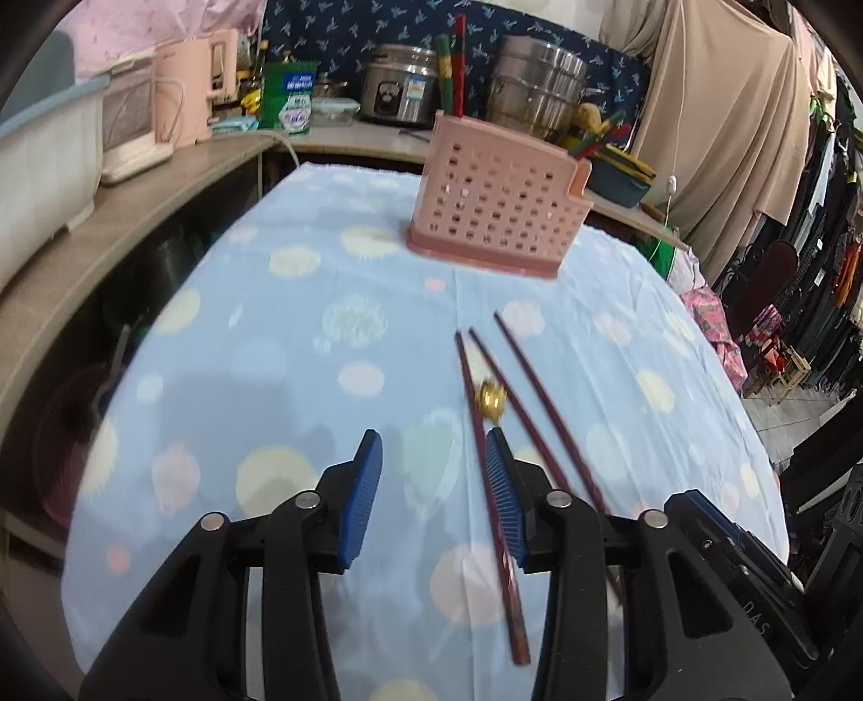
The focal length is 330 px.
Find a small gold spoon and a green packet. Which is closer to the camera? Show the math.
Small gold spoon: at (492, 400), depth: about 21.4 cm
Green packet: at (289, 97), depth: about 50.2 cm
Depths: 21.4 < 50.2
Answer: small gold spoon
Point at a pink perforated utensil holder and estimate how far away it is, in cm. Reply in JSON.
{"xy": [499, 197], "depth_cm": 29.3}
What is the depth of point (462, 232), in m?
0.32
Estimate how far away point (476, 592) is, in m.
0.14
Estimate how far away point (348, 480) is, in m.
0.09
